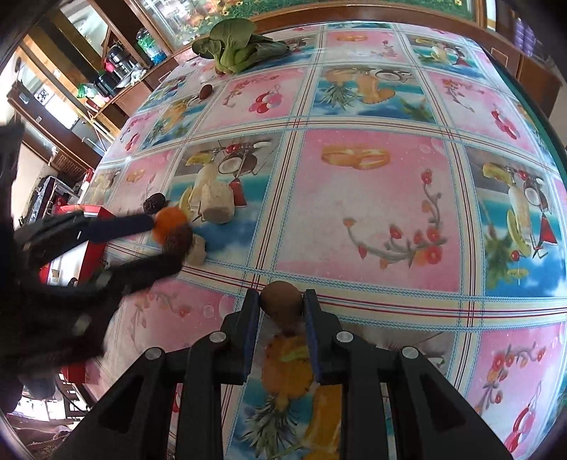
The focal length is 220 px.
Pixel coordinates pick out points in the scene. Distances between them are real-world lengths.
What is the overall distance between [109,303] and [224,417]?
10.9 centimetres

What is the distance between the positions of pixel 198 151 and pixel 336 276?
0.196 metres

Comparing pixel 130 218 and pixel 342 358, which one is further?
pixel 130 218

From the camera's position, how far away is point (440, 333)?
94 mm

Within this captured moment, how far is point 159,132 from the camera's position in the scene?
0.285m

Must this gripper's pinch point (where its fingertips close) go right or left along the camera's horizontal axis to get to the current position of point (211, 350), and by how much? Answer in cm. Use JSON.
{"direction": "left", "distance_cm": 2.7}

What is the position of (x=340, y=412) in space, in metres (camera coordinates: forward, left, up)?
(0.095, -0.035, -0.102)

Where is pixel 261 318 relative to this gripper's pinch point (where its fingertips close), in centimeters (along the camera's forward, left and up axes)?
(0.3, 1.4, -1.4)

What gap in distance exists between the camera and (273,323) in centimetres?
12.9

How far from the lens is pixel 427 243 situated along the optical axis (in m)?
0.116

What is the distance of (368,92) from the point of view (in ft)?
0.586

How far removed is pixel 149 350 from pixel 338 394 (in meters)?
0.103

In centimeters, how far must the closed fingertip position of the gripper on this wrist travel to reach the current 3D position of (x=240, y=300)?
3.1

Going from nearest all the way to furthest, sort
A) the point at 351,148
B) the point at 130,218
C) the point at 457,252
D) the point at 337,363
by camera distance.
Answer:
1. the point at 337,363
2. the point at 457,252
3. the point at 130,218
4. the point at 351,148

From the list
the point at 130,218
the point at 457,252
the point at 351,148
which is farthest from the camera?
the point at 351,148

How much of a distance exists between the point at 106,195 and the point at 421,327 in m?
0.434

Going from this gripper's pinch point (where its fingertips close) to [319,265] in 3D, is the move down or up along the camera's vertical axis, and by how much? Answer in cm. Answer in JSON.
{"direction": "up", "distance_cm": 2.0}

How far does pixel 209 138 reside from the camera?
8.72 inches

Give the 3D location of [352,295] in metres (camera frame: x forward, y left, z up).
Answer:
(0.121, -0.042, -0.033)

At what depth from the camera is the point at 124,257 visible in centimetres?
20.0

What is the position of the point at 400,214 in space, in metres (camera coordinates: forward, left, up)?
(0.128, -0.079, 0.016)

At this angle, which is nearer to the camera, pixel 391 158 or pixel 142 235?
pixel 391 158

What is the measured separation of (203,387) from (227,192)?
0.133 meters

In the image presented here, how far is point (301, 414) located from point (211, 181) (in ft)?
0.573

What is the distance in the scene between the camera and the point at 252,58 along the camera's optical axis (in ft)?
0.849

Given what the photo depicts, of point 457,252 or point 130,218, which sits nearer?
point 457,252

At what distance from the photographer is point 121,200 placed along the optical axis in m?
0.250
